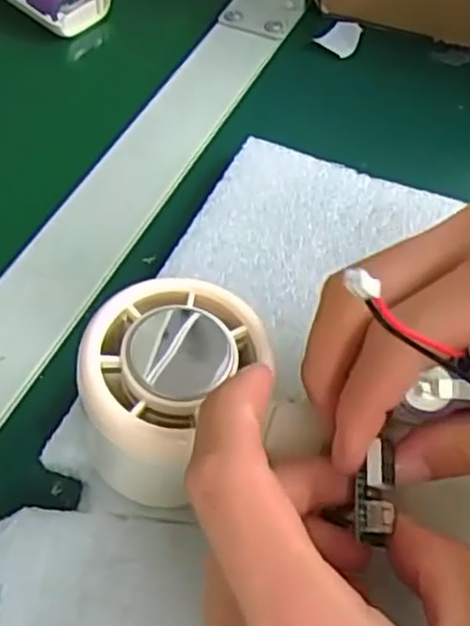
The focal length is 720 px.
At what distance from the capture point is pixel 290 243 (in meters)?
0.30

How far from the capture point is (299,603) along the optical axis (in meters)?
0.14

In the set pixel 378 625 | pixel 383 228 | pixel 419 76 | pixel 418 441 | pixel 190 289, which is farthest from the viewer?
pixel 419 76

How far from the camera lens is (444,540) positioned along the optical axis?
0.19 m

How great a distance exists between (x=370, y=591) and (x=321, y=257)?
0.464ft

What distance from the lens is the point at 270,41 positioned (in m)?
0.40

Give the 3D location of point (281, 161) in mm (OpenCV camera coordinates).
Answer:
(21, -69, 329)

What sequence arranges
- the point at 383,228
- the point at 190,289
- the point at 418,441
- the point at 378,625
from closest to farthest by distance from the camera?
the point at 378,625 < the point at 418,441 < the point at 190,289 < the point at 383,228

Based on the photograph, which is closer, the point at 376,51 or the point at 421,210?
the point at 421,210

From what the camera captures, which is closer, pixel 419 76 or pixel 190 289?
pixel 190 289

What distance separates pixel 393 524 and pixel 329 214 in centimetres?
15.3

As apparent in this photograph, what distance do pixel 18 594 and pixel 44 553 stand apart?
1.4 centimetres

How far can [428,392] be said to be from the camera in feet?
0.63

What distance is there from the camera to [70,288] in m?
0.30

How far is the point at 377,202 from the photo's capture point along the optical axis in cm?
31.5

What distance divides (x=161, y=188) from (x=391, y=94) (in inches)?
5.49

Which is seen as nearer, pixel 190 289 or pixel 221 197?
pixel 190 289

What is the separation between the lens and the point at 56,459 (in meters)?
0.25

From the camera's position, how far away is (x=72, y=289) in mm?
301

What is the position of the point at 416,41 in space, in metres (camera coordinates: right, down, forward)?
(0.101, -0.151, 0.400)

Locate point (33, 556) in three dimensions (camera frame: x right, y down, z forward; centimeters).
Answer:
(-6.2, 7.5, 22.7)

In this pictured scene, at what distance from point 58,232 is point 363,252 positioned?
0.13 m
